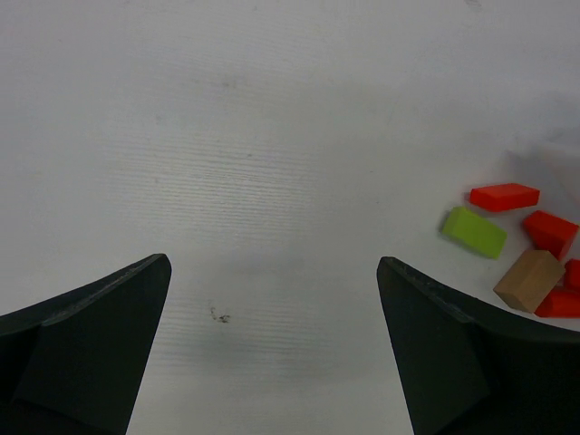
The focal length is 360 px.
Would a sideways shift to the camera's right take the gripper away from or toward the lime green block at (466, 227)? toward
Sweeping upward from the bottom border of the picture, would the tan wooden block at (536, 272) be reached before the bright red wooden block at (502, 197)? yes
Compared with the spot now at the image centre, does the lime green block at (466, 227) slip out of the picture later or earlier when the camera turns right? later
If the photo were rotated 90 degrees clockwise, which would be further left: the bright red wooden block at (502, 197) or the tan wooden block at (536, 272)? the tan wooden block
